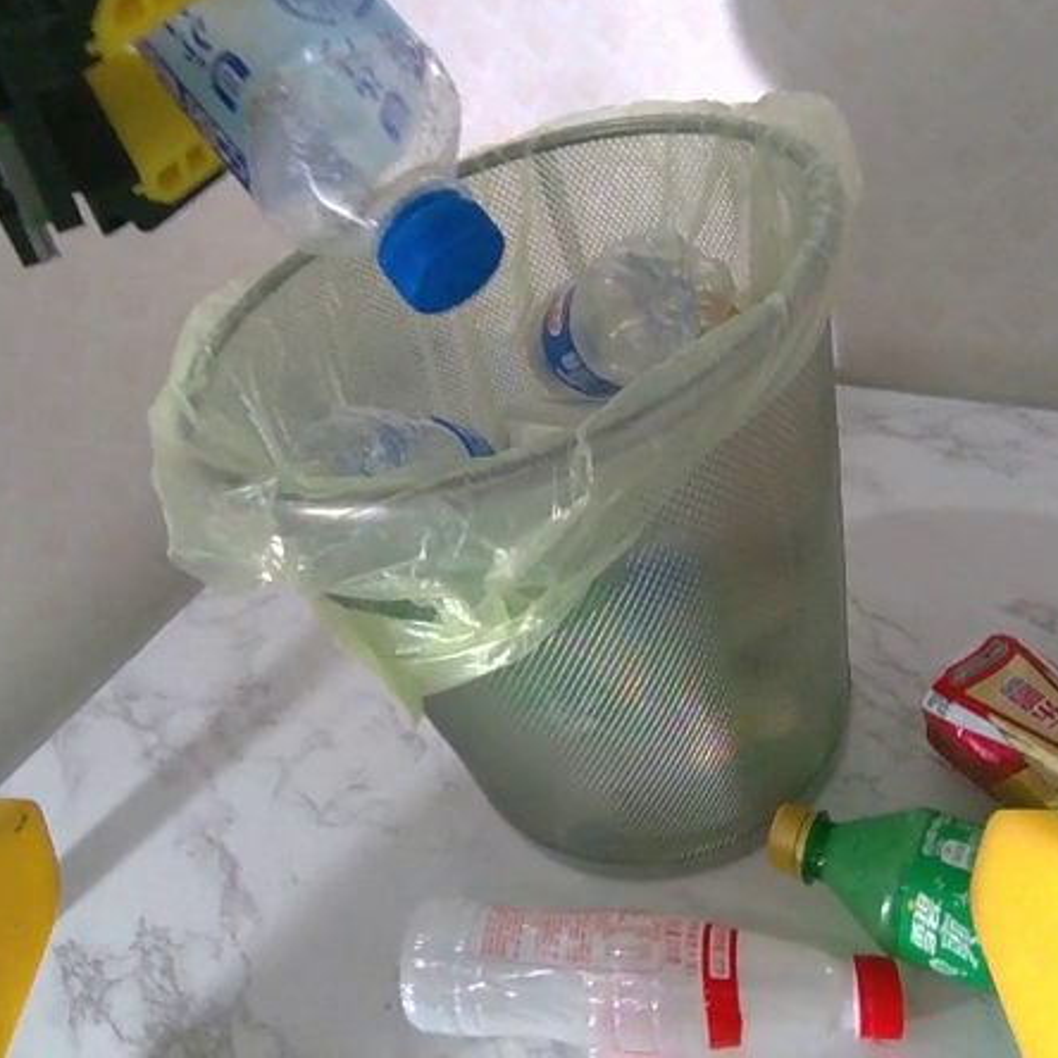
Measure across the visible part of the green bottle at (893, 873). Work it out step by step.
True span ≈ 5.4 cm
Opposite edges: (872, 937), (915, 808)
Span in pixels = √((915 − 872)² + (937 − 808)²) = 136 px
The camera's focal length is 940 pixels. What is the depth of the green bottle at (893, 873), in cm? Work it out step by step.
Depth = focal length × true span / span in pixels = 940 × 5.4 / 136 = 37.3 cm
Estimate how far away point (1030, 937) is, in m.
0.09
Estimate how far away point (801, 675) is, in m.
0.41
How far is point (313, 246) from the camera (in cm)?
26.6
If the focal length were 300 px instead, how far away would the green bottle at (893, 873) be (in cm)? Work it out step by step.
Depth = focal length × true span / span in pixels = 300 × 5.4 / 136 = 11.9 cm
